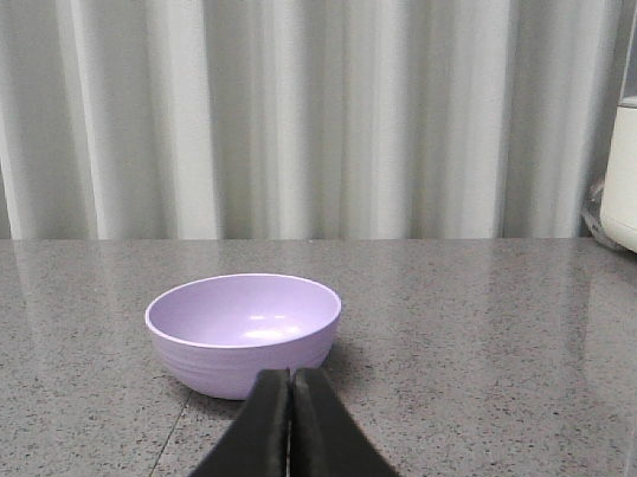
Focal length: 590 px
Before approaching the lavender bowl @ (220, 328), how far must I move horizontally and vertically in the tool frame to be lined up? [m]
Left by 0.052 metres; down by 0.136 metres.

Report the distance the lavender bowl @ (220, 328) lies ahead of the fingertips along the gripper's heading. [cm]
Approx. 30.1 centimetres.

